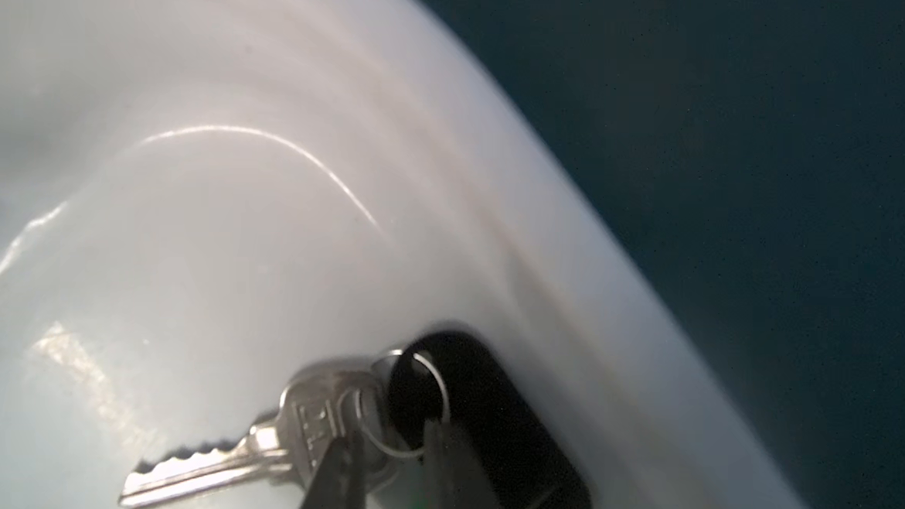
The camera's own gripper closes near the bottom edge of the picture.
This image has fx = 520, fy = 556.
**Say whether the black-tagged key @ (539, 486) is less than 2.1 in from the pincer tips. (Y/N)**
Y

